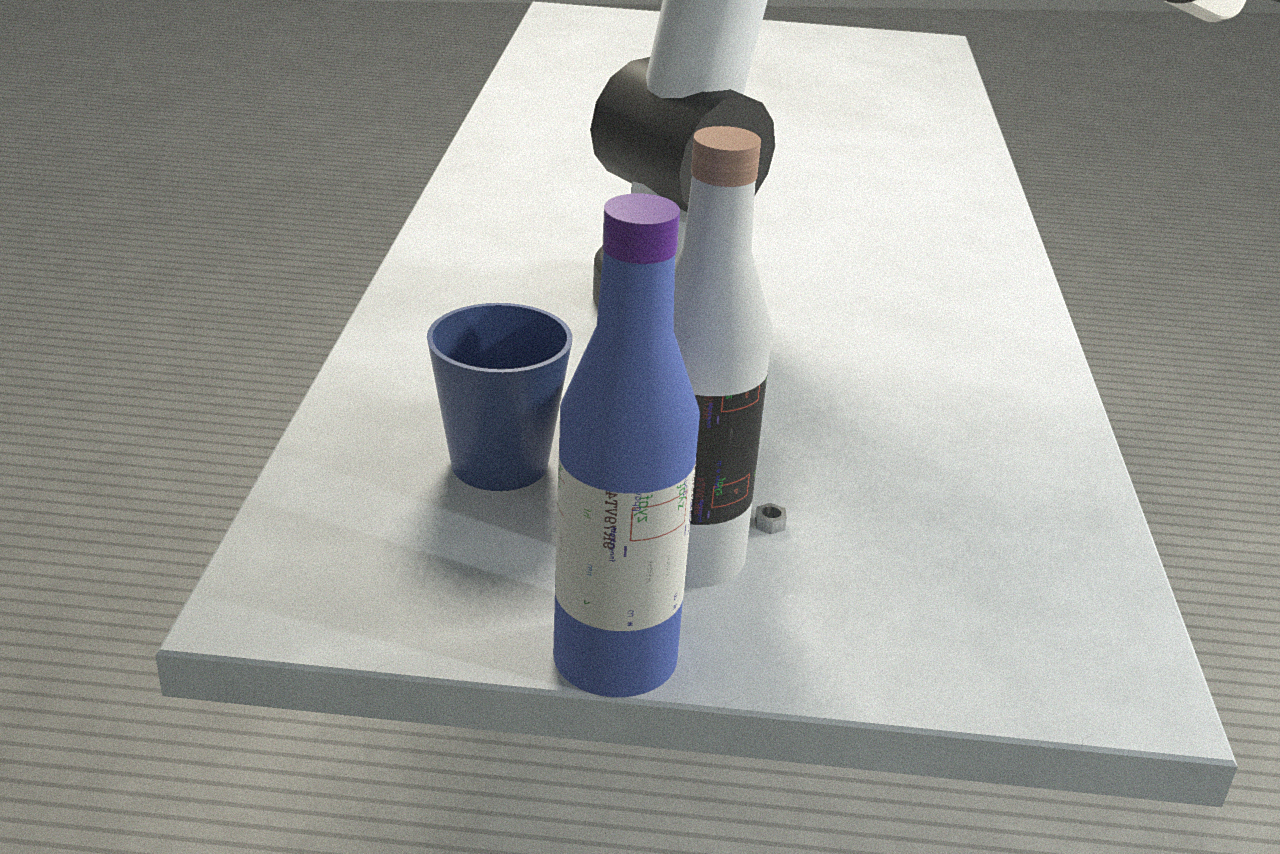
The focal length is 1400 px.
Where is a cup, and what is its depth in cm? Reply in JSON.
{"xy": [499, 403], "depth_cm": 74.4}
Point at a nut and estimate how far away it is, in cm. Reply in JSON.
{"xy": [770, 518], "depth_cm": 76.2}
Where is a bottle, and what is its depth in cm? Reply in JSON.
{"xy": [722, 347], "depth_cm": 64.7}
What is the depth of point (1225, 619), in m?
1.784
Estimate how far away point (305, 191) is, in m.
2.776
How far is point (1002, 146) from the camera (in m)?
1.301
